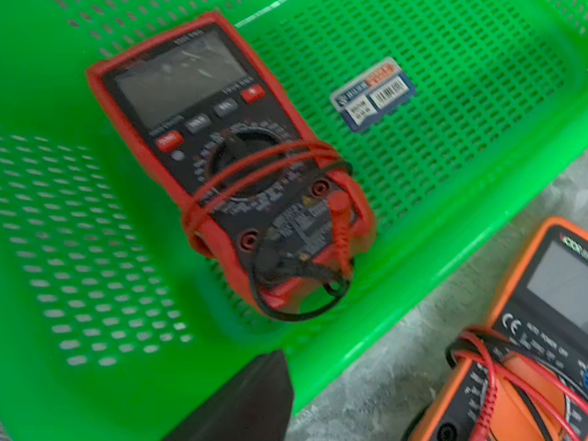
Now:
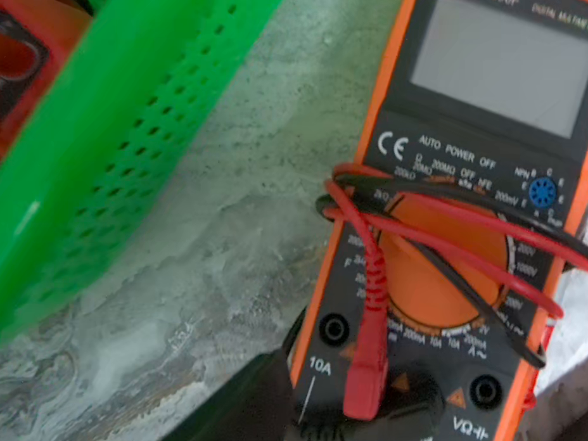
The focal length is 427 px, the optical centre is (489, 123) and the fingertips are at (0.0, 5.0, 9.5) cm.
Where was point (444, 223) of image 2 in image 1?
[536, 380]
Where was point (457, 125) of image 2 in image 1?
[549, 322]
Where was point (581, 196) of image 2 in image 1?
out of view
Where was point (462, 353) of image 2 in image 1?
out of view
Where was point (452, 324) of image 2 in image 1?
out of view
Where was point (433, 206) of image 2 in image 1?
[532, 366]
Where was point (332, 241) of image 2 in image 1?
[459, 372]
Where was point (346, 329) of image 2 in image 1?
[454, 436]
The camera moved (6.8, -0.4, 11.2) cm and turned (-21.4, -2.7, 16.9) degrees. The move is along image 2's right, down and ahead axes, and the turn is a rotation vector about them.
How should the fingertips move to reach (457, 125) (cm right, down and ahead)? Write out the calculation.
In image 1: (549, 322)
Lens distortion: small
With the camera's turn undone = (549, 322) rotated by (21.4, 2.7, -16.9) degrees = (592, 127)
Shift in x = 592 − 457 = 135 px
Pixels from centre = 592 − 489 = 103 px
Depth = (focal length × move right − pixels from centre × move ahead) ÷ shift = (427 × 6.8 − 103 × 11.2) ÷ 135 = (2903.6 − 1153.6) ÷ 135 = 1750 ÷ 135 = 13.0 cm
Right of the camera = (x − centre x) × depth ÷ focal length = (457 − 489) × 13.0 ÷ 427 = -1.0 cm
Down from the camera = (y − centre y) × depth ÷ focal length = (125 − 123) × 13.0 ÷ 427 = 0.1 cm
Offset = (right, down, depth) − fingertips = (-1.0, 0.1, 13.0) − (0.0, 5.0, 9.5) = (-1.0, -4.9, 3.5) cm
Between the fingers? no
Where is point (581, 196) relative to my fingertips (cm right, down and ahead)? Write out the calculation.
In image 1: out of view, so can't triangulate
Estimated depth ≈ 13.1 cm
Right of the camera = (x − centre x) × depth ÷ focal length = (581 − 489) × 13.1 ÷ 427 = 2.8 cm
Down from the camera = (y − centre y) × depth ÷ focal length = (196 − 123) × 13.1 ÷ 427 = 2.2 cm
Offset = (right, down, depth) − fingertips = (2.8, 2.2, 13.1) − (0.0, 5.0, 9.5) = (2.8, -2.8, 3.6) cm
Between the fingers? no
